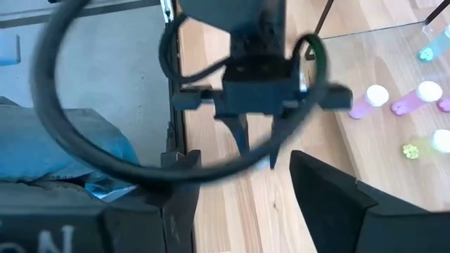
(1) If you push the bottle near (418, 147) toward the centre of the photo, on which side of it are you, right or left?
Solution: right
(2) Mirror this picture across its horizontal midline: is the bottle near (418, 147) now left or right of centre?
Solution: right
